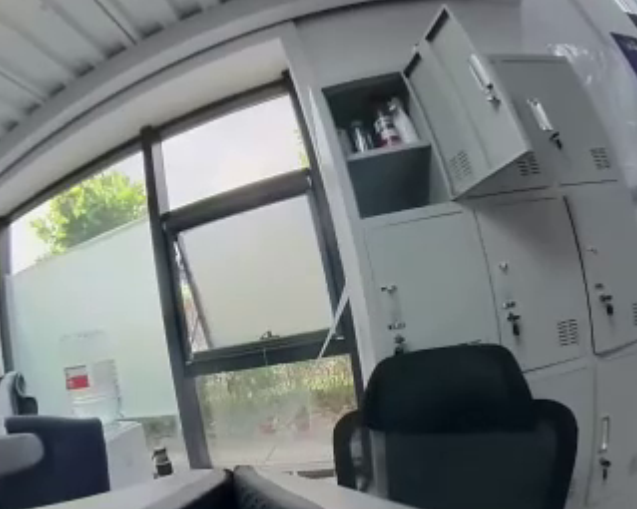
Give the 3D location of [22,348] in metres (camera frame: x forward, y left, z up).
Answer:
(1.543, 2.268, -0.641)

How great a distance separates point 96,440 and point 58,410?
229.9cm

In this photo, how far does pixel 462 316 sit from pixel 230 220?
1.30m

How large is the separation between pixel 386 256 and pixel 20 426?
77.0 centimetres

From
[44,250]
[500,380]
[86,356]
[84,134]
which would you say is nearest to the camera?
[500,380]

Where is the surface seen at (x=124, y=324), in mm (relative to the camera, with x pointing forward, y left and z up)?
(1523, 1148, -391)

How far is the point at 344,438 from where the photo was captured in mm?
671

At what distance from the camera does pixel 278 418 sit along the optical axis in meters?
1.42

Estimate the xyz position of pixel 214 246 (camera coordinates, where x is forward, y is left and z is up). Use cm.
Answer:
(165.4, 57.7, 5.8)

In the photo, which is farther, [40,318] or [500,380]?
[40,318]

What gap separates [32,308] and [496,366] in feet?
8.86

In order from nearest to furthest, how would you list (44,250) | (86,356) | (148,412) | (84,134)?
(86,356), (148,412), (84,134), (44,250)

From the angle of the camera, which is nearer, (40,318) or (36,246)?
(40,318)

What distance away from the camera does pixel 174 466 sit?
1324 mm

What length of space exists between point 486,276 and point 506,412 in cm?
33.4

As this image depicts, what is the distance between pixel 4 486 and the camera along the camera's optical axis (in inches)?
3.16

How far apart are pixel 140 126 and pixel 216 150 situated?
0.55m

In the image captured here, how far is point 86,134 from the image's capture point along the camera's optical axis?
5.109ft

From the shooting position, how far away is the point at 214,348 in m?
1.47

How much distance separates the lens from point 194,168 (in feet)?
5.77

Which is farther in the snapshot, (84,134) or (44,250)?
(44,250)

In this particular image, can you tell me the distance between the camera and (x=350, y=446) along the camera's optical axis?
2.154ft

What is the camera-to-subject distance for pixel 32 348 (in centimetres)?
153.6
